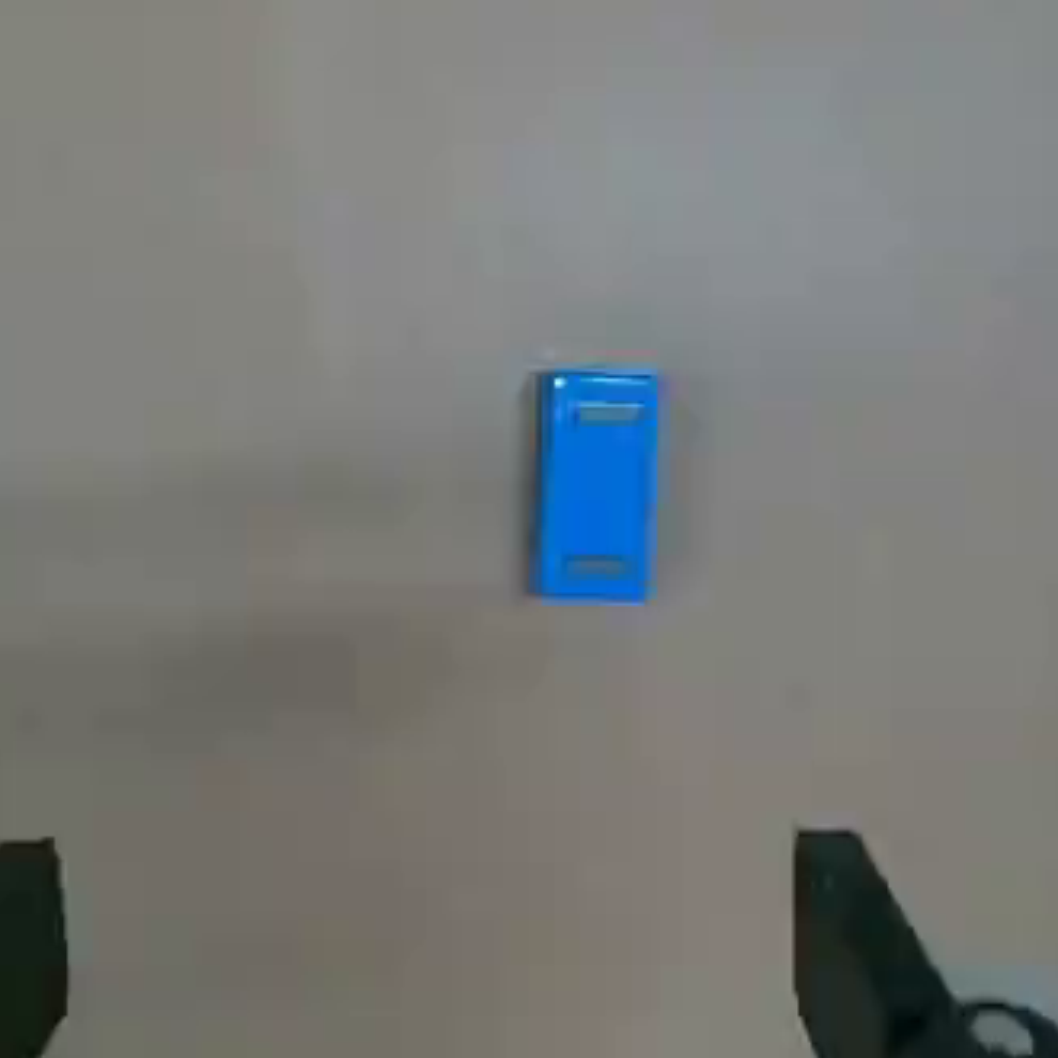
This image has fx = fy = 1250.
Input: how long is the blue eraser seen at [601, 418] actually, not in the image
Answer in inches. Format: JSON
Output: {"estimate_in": 4.2}
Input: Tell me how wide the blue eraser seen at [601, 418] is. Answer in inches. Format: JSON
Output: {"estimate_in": 2.1}
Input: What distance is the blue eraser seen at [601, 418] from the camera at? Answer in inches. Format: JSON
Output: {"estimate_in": 22.7}
